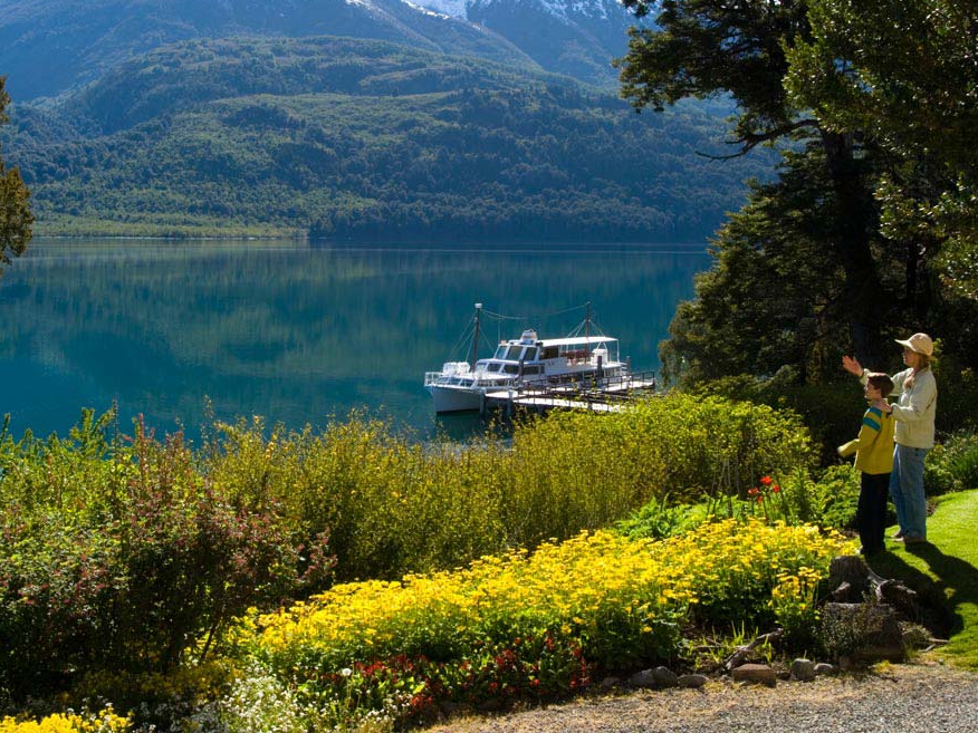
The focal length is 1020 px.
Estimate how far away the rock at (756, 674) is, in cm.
552.7
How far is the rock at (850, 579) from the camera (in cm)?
625.4
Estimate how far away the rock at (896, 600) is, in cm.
636.3
